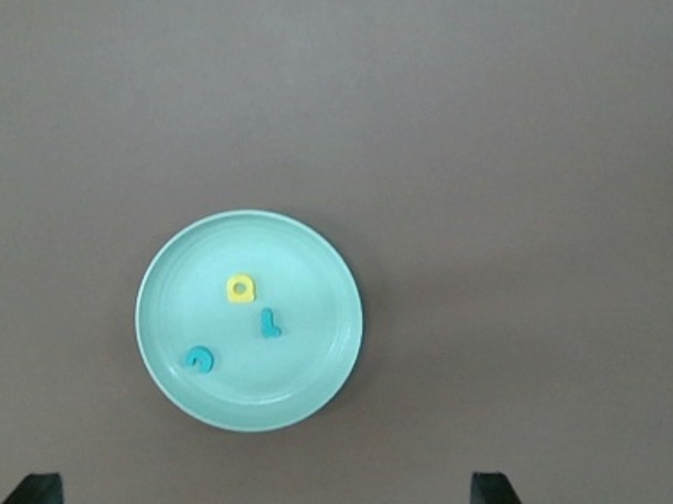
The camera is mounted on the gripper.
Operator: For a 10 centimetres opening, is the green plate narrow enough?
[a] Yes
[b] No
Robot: b
